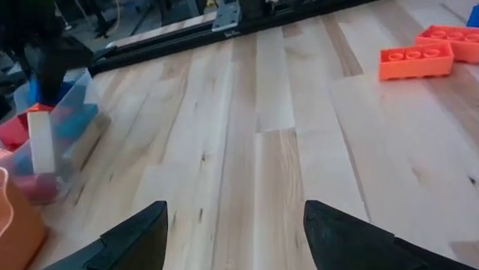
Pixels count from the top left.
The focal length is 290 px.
Along the tool's up/down axis, how far is the small orange-red block at (422,61) from the gripper's pointing line? Answer: Just 5.4 cm up.
How much reach is still needed along the approach axis to get level with the small orange-red block at (422,61)? Answer: 22.1 cm along the approach axis.
Lateral offset direction of the small orange-red block at (422,61) relative to the TCP: left or right? Answer: The answer is right.
